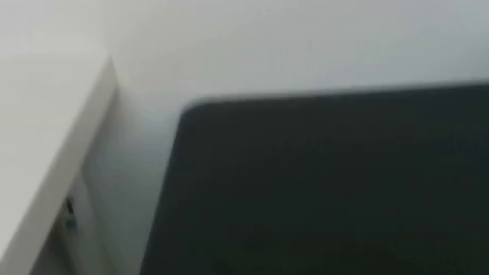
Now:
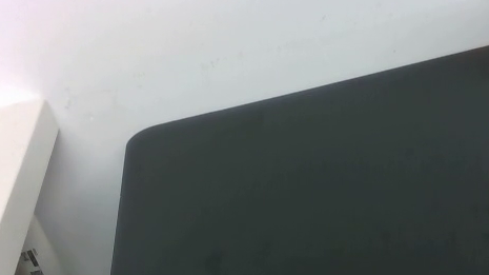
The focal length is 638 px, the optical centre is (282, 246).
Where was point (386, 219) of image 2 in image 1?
[433, 229]
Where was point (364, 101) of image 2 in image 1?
[425, 108]
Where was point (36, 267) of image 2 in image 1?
[71, 215]
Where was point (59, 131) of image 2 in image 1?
[117, 88]
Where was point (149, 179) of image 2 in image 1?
[200, 150]
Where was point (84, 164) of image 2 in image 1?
[136, 125]
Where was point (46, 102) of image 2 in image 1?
[110, 59]
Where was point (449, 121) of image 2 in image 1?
out of view
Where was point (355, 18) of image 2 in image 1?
[431, 24]
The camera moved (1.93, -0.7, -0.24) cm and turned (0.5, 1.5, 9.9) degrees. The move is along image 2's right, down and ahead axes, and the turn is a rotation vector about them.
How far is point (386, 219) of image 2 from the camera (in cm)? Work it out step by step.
In image 1: (433, 229)
Lens distortion: small
Corrected for the turn = (433, 229) rotated by (-0.5, -1.5, -9.9) degrees = (411, 211)
Disparity in x = 411 − 386 = 25 px
Pixels from centre = 411 − 282 = 129 px
Depth = (focal length × move right − pixels from centre × move ahead) / disparity = (638 × 1.93 − 129 × (-0.24)) / 25 = (1231.34 − (-30.96)) / 25 = 1262.3 / 25 = 50.5 cm
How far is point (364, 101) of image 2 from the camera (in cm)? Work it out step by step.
In image 1: (425, 108)
Lens distortion: small
Corrected for the turn = (425, 108) rotated by (-0.5, -1.5, -9.9) degrees = (382, 94)
Disparity in x = 382 − 364 = 18 px
Pixels from centre = 382 − 282 = 100 px
Depth = (focal length × move right − pixels from centre × move ahead) / disparity = (638 × 1.93 − 100 × (-0.24)) / 18 = (1231.34 − (-24)) / 18 = 1255.34 / 18 = 69.7 cm
